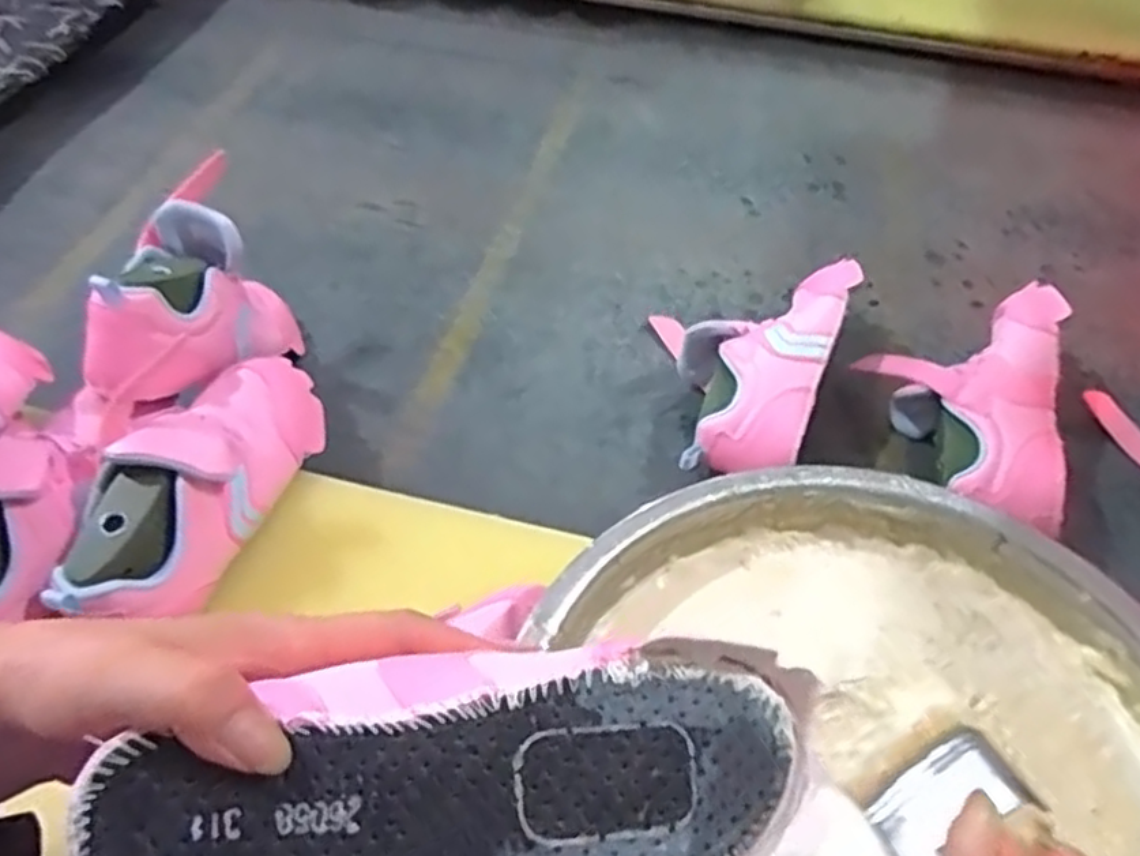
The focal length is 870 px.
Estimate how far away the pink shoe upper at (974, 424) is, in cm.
66.2
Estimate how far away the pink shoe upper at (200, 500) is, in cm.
52.3
